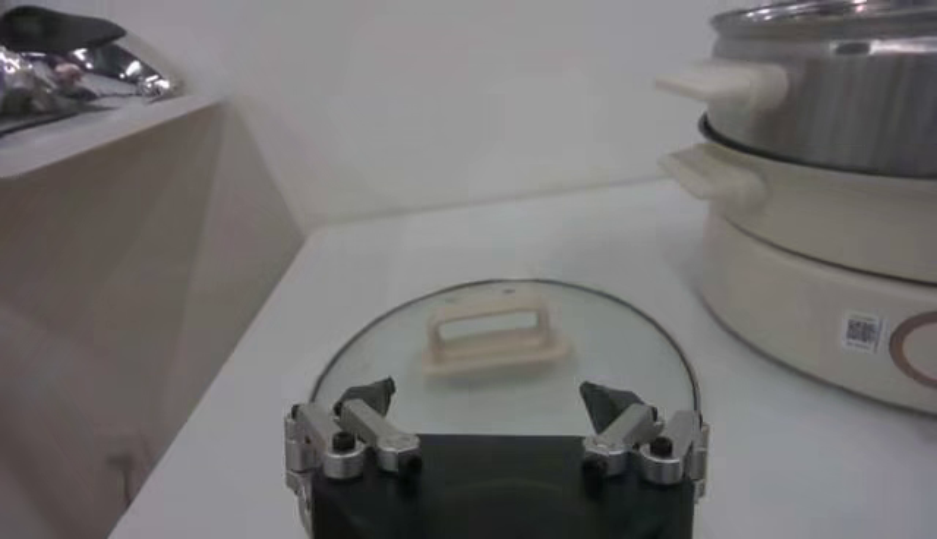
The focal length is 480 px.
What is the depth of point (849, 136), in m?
0.241
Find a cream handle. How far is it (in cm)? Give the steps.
Location: (740, 85)
Edges: (656, 80), (786, 89)
Span in pixels = sqrt((786 - 656)**2 + (89 - 80)**2) = 130 px
Real span ~ 7.6 cm
Depth = focal length * real span / span in pixels = 480 * 7.6 / 130 = 28.1 cm
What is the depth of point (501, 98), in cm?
61.7
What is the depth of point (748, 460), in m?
0.278
